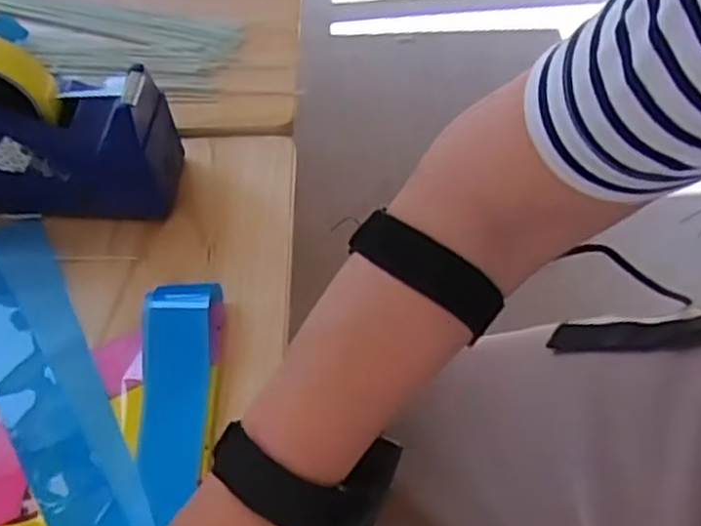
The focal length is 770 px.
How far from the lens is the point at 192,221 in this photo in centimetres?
55.2

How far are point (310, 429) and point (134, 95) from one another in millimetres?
288

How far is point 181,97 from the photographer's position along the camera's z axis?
0.615 m

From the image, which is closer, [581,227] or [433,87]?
[581,227]

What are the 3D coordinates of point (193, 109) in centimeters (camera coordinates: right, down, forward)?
(-12.6, -12.3, 61.3)

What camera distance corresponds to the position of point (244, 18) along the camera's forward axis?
68.0 cm

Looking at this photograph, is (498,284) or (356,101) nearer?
(498,284)

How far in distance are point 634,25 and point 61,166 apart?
0.382m

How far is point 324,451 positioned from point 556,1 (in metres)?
1.354

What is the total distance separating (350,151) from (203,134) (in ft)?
3.397

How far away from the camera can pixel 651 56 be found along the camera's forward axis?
0.811 feet

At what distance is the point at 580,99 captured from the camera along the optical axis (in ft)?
0.898

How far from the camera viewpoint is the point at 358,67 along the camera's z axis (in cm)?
152.5

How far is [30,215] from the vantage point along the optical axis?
54.7 centimetres

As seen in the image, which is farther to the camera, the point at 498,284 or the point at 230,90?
the point at 230,90

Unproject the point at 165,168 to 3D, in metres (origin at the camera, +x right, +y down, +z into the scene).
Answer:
(-0.133, -0.068, 0.547)

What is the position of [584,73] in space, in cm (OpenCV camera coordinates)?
(8.0, -6.5, 27.3)

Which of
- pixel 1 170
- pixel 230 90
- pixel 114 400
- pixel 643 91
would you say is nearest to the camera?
pixel 643 91

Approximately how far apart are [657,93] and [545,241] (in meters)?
0.089

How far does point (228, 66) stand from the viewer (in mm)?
635

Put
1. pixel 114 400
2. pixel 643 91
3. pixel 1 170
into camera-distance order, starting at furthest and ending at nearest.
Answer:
pixel 1 170 → pixel 114 400 → pixel 643 91

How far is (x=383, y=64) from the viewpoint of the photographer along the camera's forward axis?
152.0 cm

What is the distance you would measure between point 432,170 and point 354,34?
1243 mm
